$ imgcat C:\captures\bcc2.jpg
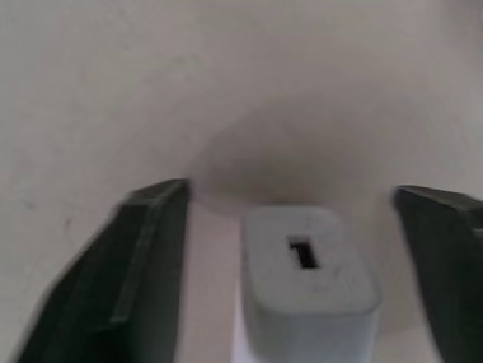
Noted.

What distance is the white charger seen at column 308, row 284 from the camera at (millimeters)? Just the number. 90
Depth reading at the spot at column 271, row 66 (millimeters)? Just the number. 107
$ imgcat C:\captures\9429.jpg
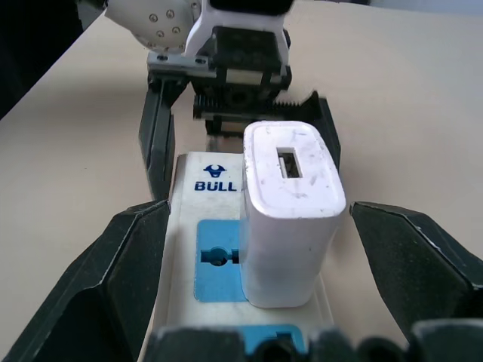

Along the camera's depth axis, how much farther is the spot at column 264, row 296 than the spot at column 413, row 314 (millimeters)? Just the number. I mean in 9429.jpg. 24
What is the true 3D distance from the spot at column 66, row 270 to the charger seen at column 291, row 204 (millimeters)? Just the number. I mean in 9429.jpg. 54
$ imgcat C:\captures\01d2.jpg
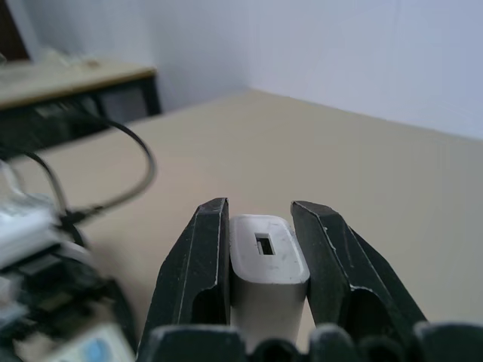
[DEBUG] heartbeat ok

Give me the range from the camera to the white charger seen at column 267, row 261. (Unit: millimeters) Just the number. 82
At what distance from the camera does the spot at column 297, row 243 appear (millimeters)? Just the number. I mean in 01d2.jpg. 89
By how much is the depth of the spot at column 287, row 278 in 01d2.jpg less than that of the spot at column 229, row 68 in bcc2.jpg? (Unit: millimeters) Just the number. 30
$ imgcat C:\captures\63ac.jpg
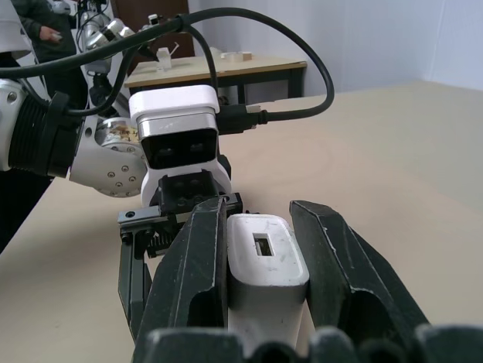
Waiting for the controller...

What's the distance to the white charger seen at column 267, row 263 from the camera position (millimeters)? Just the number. 83
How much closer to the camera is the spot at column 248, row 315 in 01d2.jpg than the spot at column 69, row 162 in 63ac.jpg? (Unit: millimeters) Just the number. 148
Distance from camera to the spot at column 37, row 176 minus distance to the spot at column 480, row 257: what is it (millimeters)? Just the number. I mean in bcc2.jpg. 34
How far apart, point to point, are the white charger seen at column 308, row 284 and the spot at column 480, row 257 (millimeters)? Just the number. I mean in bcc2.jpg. 29
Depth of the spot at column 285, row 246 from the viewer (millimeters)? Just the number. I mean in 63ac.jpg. 90
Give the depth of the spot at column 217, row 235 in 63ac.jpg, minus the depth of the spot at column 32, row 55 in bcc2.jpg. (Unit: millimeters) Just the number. -27
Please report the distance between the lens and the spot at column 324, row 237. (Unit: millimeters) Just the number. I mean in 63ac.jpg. 73
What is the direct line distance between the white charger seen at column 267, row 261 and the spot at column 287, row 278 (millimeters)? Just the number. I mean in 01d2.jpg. 8
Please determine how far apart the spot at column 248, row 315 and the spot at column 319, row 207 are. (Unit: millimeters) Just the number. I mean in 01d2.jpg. 36
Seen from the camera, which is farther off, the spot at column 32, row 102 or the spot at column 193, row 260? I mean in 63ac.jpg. spot at column 32, row 102
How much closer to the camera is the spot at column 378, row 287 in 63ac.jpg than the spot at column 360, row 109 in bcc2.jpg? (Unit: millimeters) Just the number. 51
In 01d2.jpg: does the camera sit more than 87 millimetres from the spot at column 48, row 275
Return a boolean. true
